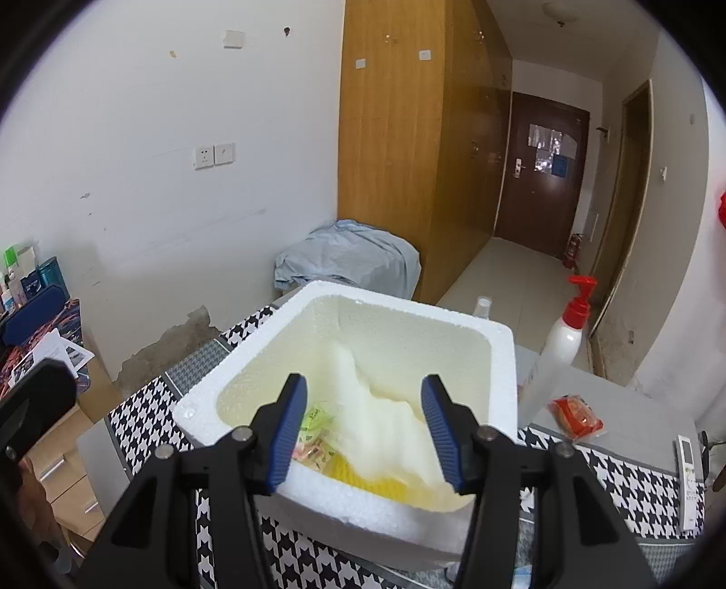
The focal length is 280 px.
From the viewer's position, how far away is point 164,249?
2.694 feet

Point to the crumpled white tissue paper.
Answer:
[380, 430]

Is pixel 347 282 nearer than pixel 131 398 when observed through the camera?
No

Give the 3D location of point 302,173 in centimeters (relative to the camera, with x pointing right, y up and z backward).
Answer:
(-30.5, 67.6, -125.0)

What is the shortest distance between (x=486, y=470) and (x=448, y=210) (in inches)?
63.03

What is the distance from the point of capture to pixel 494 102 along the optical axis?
1.732m

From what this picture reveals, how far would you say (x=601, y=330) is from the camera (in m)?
1.437

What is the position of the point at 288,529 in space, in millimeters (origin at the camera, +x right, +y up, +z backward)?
(-70, -208, -192)

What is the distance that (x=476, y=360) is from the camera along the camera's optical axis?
0.632 ft

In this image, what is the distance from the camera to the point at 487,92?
1.468 m

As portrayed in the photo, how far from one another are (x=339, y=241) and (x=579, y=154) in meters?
3.222

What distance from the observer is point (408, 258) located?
4.384ft

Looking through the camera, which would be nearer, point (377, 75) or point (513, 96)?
point (377, 75)

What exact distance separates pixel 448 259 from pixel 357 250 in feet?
2.540

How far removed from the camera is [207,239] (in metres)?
0.971

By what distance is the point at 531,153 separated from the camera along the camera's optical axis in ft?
8.469

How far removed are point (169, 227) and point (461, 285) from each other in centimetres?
204.4

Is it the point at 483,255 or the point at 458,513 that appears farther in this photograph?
the point at 483,255
